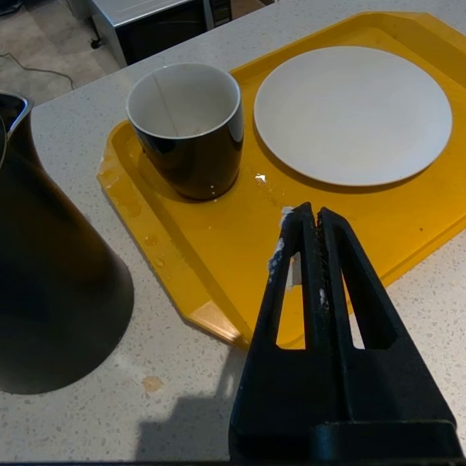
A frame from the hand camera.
Prompt: Let me know whether the mug exceeds 63 mm in width.
Response: Yes.

Prompt: Please compare the white plate and the mug and say which is nearer to the camera.
Response: The mug.

